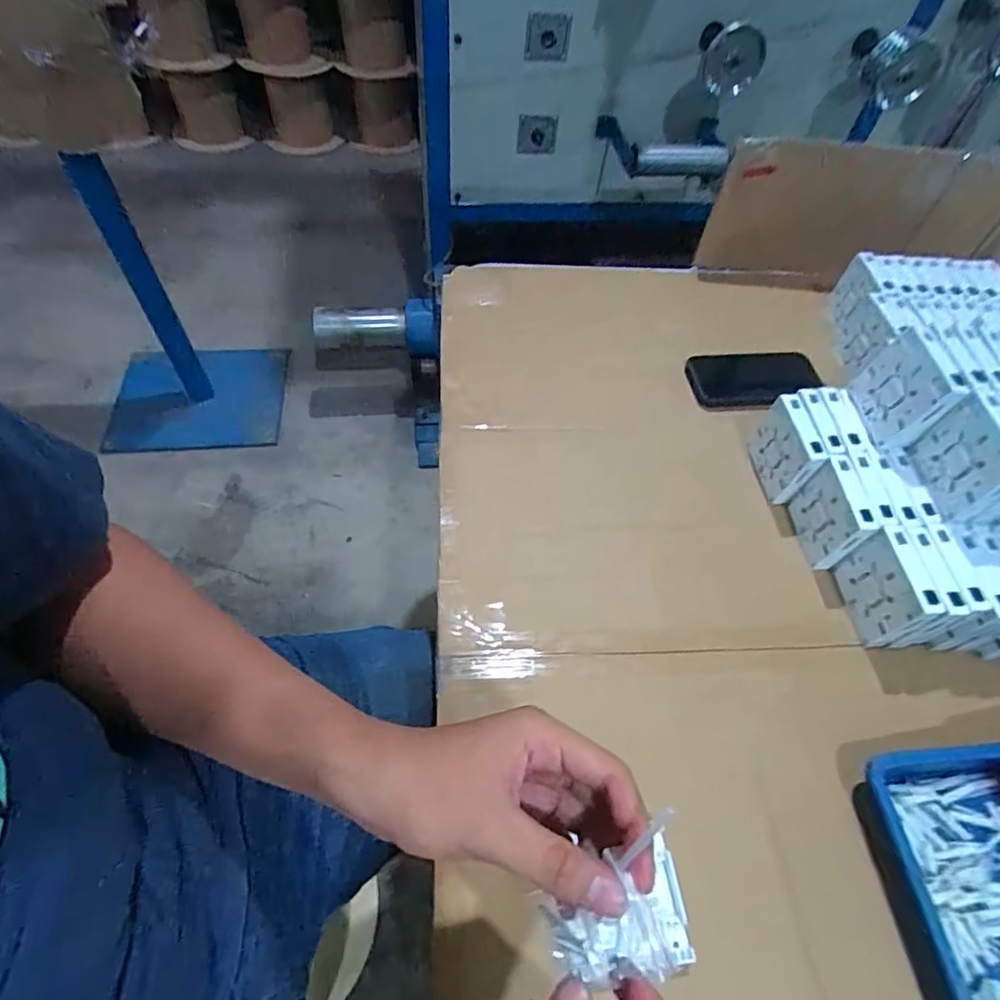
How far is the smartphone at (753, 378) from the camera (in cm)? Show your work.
Opposite edges: (688, 384), (817, 374)
Real size parallel to the image plane ~ 16.7 cm
Size in pixels = sqrt((817 - 688)**2 + (384 - 374)**2) = 129 px
Focal length ~ 560 px
Distance = focal length * real size / size in pixels = 560 * 16.7 / 129 = 72.5 cm
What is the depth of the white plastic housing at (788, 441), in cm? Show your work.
Opposite edges: (795, 393), (771, 503)
Real size parallel to the image plane ~ 12.3 cm
Size in pixels = sqrt((795 - 771)**2 + (503 - 393)**2) = 113 px
Distance = focal length * real size / size in pixels = 560 * 12.3 / 113 = 61.0 cm
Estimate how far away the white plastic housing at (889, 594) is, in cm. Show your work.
Opposite edges: (869, 537), (915, 630)
Real size parallel to the image plane ~ 9.7 cm
Size in pixels = sqrt((915 - 869)**2 + (630 - 537)**2) = 104 px
Distance = focal length * real size / size in pixels = 560 * 9.7 / 104 = 52.2 cm
